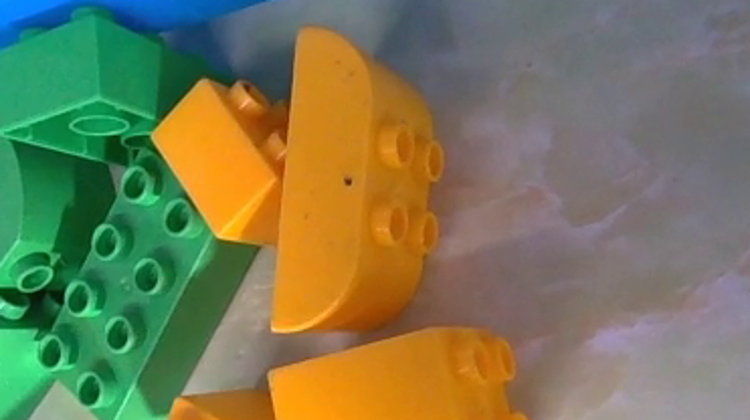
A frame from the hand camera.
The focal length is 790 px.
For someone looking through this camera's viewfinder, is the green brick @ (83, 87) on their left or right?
left
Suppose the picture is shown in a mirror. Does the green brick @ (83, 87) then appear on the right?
yes
